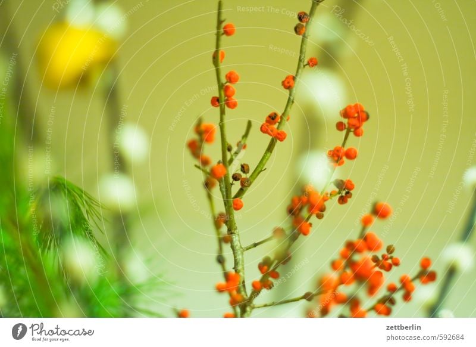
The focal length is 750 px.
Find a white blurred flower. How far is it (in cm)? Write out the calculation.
Pixel: (323, 92)
Endpoints: (306, 71), (340, 116)
Size in the image = √((340 - 306)² + (116 - 71)²) = 56 px
Real size ≈ 3.6 cm
Depth = focal length × real size / size in the image = 750 × 3.6 / 56 = 48.2 cm
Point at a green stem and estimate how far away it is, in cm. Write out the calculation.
Pixel: (290, 300)
Endpoints: (253, 307), (324, 292)
Size in the image = √((324 - 253)² + (307 - 292)²) = 73 px
Real size ≈ 4.6 cm
Depth = focal length × real size / size in the image = 750 × 4.6 / 73 = 47.3 cm
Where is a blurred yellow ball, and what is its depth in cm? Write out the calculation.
Pixel: (72, 53)
Endpoints: (39, 65), (113, 40)
Size in the image = √((113 - 39)² + (65 - 40)²) = 78 px
Real size ≈ 4.9 cm
Depth = focal length × real size / size in the image = 750 × 4.9 / 78 = 47.1 cm
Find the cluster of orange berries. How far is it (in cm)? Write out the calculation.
Pixel: (228, 76)
Endpoints: (226, 107), (228, 23)
Size in the image = √((228 - 226)² + (107 - 23)²) = 84 px
Real size ≈ 5.2 cm
Depth = focal length × real size / size in the image = 750 × 5.2 / 84 = 46.4 cm
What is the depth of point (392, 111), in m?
0.48
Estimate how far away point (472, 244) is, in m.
0.49
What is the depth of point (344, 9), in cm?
47.9
